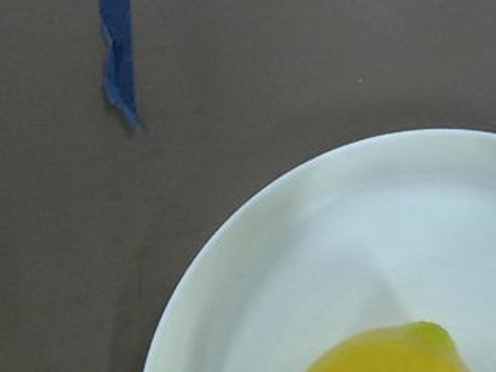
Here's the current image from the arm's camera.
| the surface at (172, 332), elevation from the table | 19 mm |
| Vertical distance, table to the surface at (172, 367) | 16 mm |
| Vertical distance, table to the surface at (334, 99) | 0 mm |
